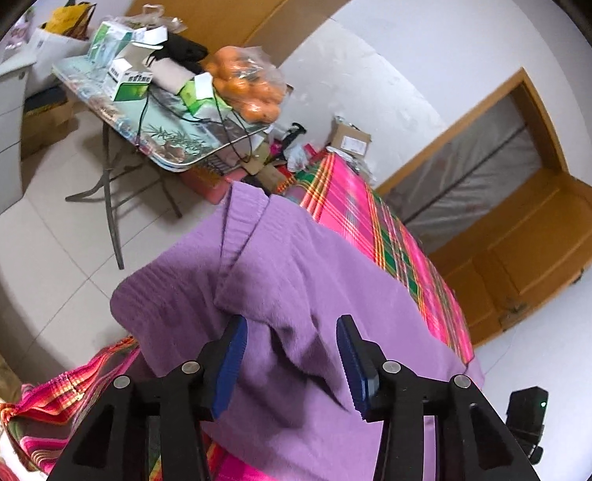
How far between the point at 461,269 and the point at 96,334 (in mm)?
2046

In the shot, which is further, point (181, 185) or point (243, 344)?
point (181, 185)

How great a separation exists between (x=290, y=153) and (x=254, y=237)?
1.344m

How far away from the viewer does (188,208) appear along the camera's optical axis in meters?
1.131

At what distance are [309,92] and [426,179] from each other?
1048mm

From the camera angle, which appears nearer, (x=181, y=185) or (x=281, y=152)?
(x=181, y=185)

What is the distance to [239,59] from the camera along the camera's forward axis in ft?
1.925

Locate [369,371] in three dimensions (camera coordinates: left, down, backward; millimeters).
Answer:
(-25, 44, -71)

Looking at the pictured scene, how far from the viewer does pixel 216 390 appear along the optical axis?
0.061 metres

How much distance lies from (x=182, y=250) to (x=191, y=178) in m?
1.195

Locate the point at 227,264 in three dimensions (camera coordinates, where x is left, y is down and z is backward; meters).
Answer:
(0.039, 0.013, -0.136)

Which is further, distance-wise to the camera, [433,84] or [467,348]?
[433,84]

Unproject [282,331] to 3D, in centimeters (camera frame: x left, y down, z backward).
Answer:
(0.7, 4.6, -11.7)

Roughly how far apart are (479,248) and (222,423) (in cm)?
191.4

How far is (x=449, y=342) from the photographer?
429 millimetres

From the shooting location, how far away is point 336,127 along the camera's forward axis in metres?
1.306

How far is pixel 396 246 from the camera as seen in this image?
0.500 m

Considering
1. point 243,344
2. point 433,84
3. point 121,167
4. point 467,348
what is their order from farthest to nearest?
point 433,84 → point 121,167 → point 467,348 → point 243,344

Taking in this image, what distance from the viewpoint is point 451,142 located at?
140.1cm

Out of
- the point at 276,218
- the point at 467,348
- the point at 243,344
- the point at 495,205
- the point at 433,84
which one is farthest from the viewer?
the point at 495,205

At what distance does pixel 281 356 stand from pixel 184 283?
2.61 inches

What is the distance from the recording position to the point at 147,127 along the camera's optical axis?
380 mm

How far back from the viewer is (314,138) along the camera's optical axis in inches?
55.35
